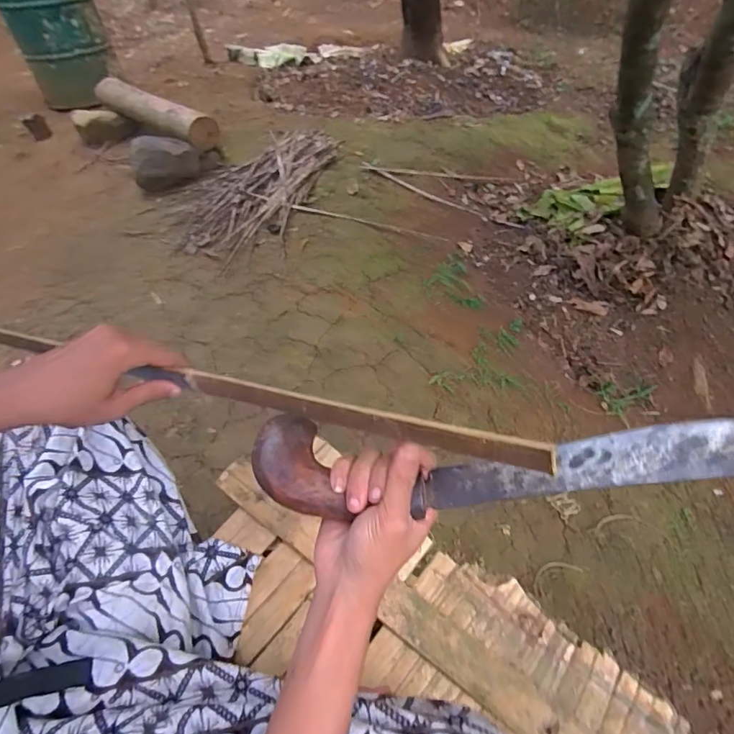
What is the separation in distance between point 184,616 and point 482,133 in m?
2.54

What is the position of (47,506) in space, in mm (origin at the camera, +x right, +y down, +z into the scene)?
(-320, 139, 511)

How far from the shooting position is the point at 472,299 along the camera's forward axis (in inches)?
62.24

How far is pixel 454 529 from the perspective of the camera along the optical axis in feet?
3.44

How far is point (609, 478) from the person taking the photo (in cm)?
31.4

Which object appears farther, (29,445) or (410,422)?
(29,445)

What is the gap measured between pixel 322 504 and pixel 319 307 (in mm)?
1278

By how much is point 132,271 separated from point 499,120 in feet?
6.70

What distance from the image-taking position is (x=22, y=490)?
1.672 ft

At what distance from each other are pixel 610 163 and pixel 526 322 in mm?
1310

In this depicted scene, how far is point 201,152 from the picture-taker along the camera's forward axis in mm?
2277

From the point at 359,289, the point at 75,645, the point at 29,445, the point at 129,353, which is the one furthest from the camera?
the point at 359,289

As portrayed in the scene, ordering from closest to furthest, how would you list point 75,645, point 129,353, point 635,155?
point 129,353, point 75,645, point 635,155

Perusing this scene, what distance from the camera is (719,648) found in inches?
33.29

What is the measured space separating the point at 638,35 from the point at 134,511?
1.27 m

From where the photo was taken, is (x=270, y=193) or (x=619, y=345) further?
(x=270, y=193)

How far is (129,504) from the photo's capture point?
0.55 metres

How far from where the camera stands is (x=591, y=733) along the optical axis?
1.409 ft

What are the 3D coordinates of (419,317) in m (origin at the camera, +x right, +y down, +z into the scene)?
(0.185, -0.169, 1.510)

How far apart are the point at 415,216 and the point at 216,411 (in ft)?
3.79

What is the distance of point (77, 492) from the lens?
0.52 metres

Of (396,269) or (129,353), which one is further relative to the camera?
(396,269)

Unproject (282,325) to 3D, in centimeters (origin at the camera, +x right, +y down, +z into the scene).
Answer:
(-26.4, -14.3, 153.6)
